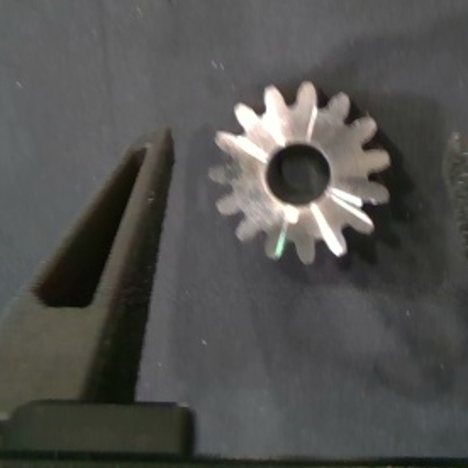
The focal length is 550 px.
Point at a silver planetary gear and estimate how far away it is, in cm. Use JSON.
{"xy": [299, 170], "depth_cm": 13.6}
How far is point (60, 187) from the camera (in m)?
0.162
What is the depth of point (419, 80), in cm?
14.5
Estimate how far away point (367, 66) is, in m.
0.146
